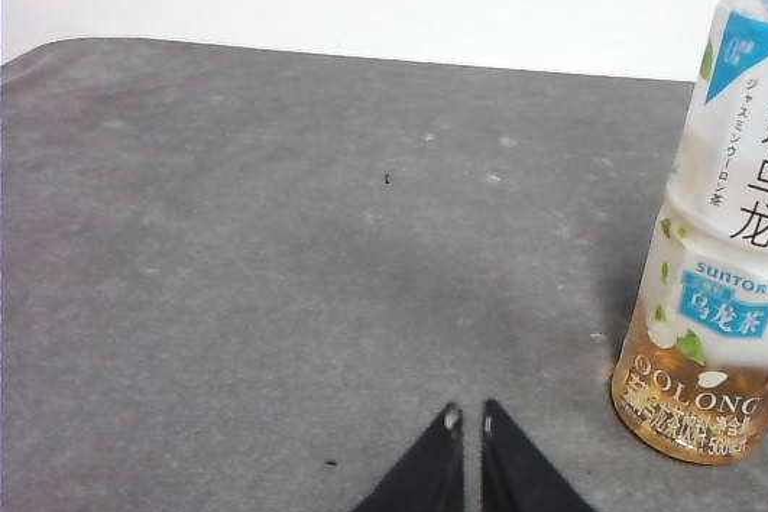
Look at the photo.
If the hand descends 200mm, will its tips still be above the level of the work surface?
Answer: No
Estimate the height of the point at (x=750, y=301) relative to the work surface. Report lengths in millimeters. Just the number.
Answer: 92
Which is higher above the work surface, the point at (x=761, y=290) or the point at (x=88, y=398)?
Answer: point at (x=761, y=290)
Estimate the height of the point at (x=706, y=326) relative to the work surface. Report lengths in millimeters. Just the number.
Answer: 75
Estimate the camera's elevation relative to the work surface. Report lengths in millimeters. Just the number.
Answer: 215
